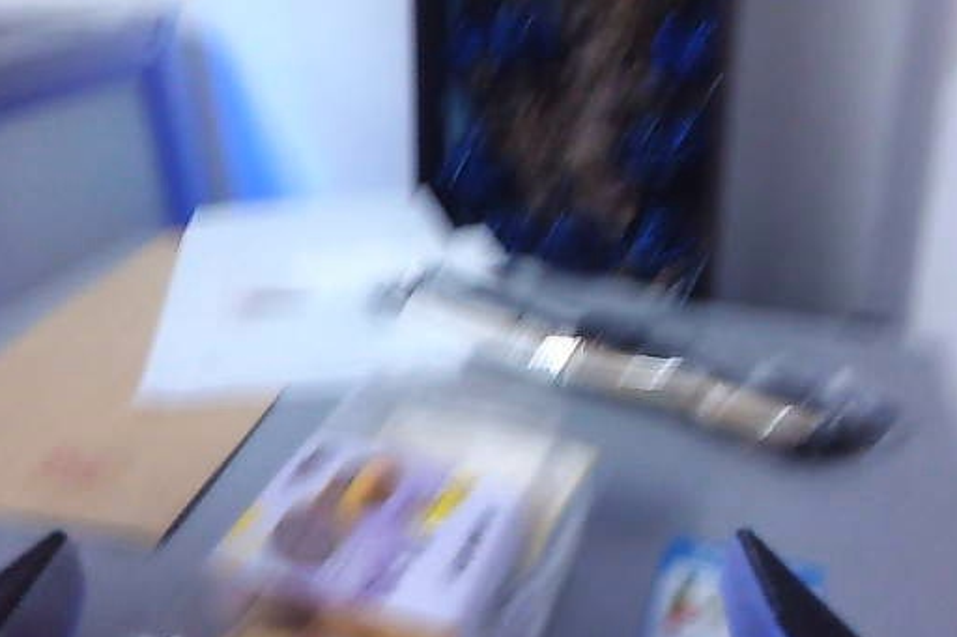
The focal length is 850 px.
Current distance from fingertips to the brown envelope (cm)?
28.8 cm
